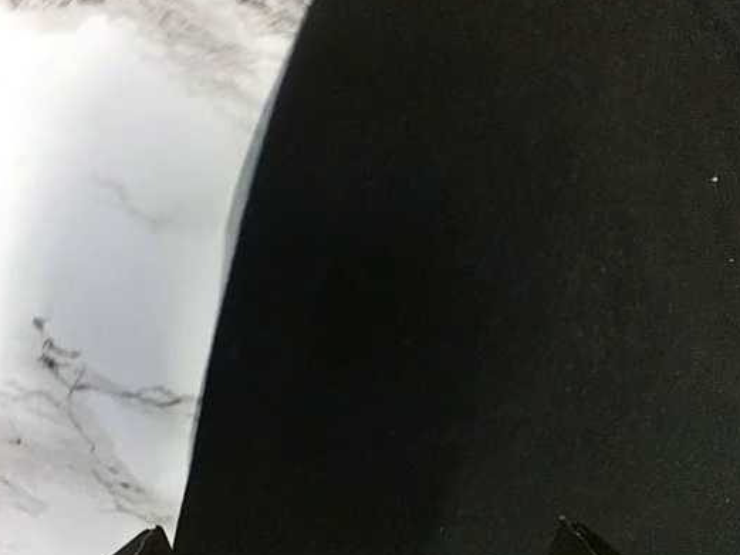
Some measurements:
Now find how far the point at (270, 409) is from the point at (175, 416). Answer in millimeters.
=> 25 mm
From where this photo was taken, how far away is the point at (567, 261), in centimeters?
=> 13.7 cm
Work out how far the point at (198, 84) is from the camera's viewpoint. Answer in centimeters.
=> 10.4 cm
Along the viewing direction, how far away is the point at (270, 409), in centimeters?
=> 11.9 cm
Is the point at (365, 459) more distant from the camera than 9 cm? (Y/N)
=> Y
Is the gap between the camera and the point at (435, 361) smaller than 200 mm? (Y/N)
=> Y
